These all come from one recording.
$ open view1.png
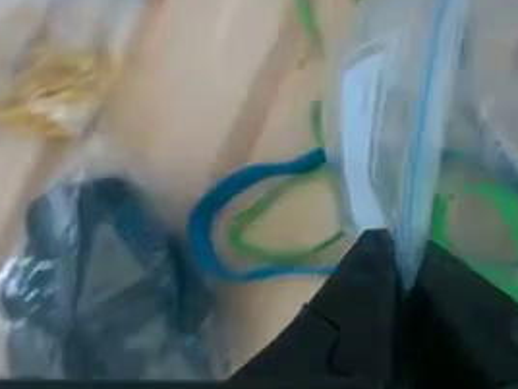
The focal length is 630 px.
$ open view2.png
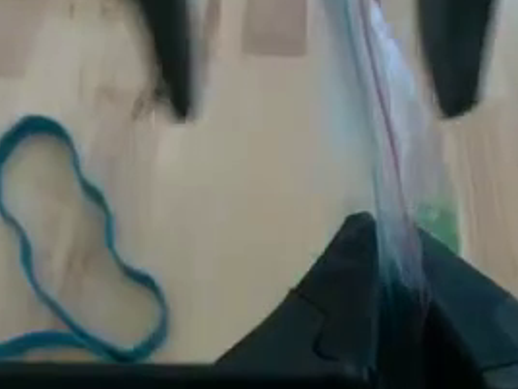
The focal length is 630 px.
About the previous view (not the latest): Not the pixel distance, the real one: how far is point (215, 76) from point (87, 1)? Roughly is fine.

11 centimeters.

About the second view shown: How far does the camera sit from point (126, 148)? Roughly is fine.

37 centimeters.

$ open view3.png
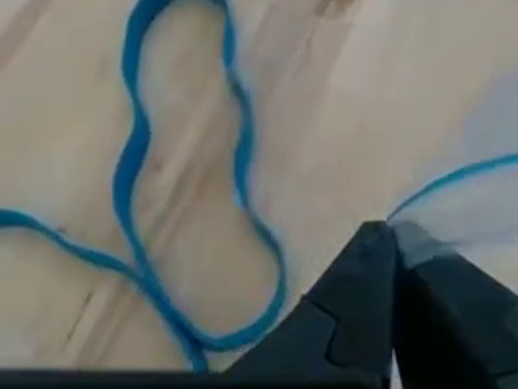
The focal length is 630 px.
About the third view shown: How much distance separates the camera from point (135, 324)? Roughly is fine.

22 centimeters.

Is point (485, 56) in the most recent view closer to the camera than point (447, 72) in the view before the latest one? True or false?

False.

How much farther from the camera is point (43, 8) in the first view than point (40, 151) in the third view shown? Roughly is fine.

12 centimeters.

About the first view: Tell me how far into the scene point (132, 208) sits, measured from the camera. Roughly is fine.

27 centimeters.

